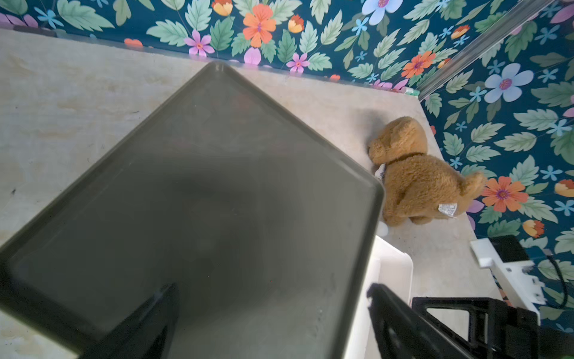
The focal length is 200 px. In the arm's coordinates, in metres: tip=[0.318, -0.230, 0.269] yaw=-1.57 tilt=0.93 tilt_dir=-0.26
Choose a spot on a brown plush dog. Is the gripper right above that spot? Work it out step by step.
Brown plush dog: at (423, 183)
Going straight down, the gripper lands at: (254, 288)
Offset right in the image ≈ 0.348 m
Offset up in the image ≈ 0.158 m
Image right, in the arm's axes = (cos(yaw), sin(yaw)) = (cos(-1.57), sin(-1.57)) = (0.001, -1.000)
Image up, in the arm's axes = (-sin(yaw), cos(yaw)) = (1.000, 0.001)
Move = offset right × image right + offset up × image up = 0.348 × (0.001, -1.000) + 0.158 × (1.000, 0.001) = (0.158, -0.348) m
New position = tip + move = (0.318, -0.230) + (0.158, -0.348) = (0.476, -0.578) m
Distance to move = √(0.158² + (-0.348)²) = 0.382 m
Lined up (within 0.02 m)? 0.382 ≥ 0.02, so no
